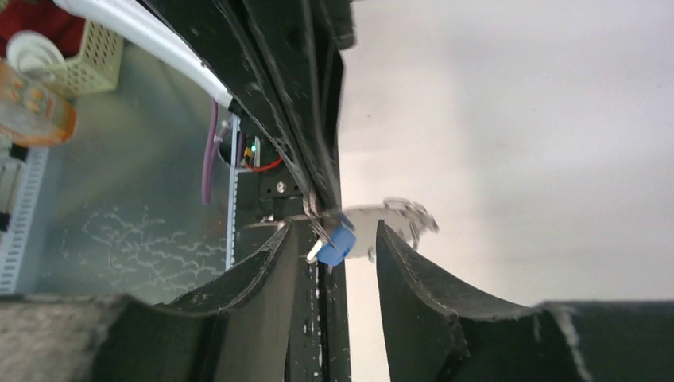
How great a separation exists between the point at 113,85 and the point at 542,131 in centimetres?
69.6

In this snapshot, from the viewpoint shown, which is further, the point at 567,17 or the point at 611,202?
the point at 567,17

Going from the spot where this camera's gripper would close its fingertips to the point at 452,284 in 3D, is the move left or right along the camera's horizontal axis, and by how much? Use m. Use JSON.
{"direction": "right", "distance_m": 0.029}

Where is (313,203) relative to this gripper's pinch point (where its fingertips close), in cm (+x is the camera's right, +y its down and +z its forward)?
(-1.0, -1.1, 0.9)

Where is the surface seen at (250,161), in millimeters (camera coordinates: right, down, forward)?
(-133, -44, 514)

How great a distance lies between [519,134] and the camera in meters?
0.47

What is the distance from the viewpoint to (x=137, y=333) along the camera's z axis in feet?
0.11

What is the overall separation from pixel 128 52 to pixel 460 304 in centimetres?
75.0

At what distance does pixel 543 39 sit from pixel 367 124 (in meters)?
0.30

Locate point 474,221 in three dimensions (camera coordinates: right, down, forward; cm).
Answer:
(17.6, 4.0, 44.7)

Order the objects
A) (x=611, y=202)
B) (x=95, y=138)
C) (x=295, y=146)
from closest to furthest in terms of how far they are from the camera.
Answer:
(x=295, y=146) < (x=611, y=202) < (x=95, y=138)

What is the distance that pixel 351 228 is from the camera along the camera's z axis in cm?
17.2

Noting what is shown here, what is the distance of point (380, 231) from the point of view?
0.421 feet

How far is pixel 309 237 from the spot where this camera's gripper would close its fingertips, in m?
0.33

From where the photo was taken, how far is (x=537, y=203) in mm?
442

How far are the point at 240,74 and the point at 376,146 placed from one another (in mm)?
388

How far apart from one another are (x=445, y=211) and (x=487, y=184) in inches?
2.69

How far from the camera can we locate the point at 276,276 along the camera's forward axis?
95mm

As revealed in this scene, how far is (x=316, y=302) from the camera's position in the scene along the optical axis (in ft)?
1.45

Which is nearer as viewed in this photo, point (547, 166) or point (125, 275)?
point (547, 166)

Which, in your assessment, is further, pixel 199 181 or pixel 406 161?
pixel 199 181

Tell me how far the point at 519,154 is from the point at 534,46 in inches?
7.26

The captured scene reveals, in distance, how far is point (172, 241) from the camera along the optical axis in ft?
1.62

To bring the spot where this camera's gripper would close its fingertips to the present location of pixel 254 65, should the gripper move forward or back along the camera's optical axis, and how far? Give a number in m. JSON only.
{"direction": "back", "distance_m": 0.026}

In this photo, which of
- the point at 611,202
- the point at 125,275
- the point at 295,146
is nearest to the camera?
the point at 295,146

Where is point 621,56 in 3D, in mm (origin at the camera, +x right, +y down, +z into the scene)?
(407, -195, 489)

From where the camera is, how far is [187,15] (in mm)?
108
